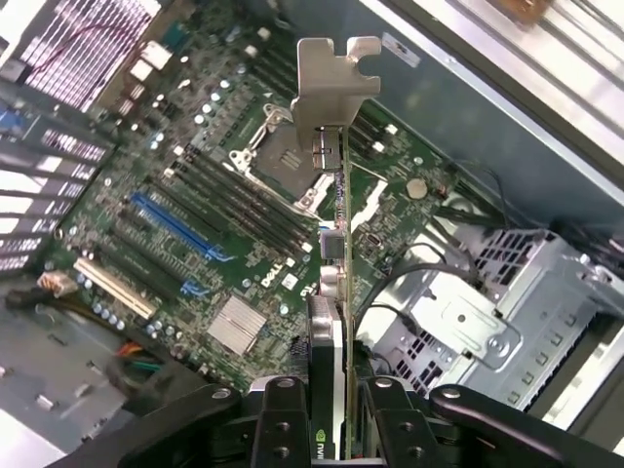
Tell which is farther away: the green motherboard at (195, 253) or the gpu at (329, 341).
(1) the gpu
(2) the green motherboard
2
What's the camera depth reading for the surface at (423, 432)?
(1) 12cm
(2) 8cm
2
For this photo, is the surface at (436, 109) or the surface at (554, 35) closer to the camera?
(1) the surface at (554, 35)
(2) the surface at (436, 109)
2
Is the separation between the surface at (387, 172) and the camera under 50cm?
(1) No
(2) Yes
2
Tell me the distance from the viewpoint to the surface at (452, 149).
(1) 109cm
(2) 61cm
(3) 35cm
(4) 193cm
3
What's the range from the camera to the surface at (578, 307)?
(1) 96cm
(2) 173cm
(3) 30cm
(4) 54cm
3
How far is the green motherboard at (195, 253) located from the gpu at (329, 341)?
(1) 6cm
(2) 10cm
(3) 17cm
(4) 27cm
4
